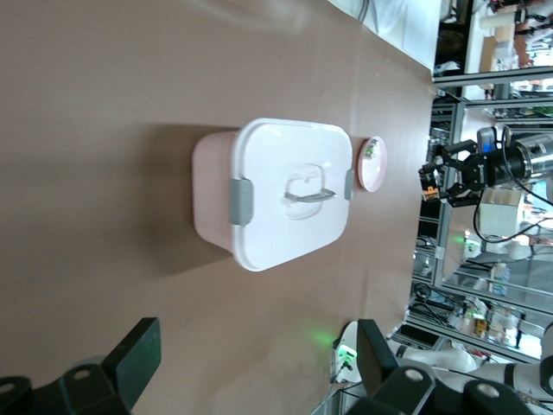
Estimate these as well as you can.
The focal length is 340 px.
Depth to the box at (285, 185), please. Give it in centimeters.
54.6
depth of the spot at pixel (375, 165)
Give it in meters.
1.116
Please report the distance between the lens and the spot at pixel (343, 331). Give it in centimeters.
115.4
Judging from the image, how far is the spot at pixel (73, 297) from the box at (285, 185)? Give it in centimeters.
34.8
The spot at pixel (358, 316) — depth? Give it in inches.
48.3
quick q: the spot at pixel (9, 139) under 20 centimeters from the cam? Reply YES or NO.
NO
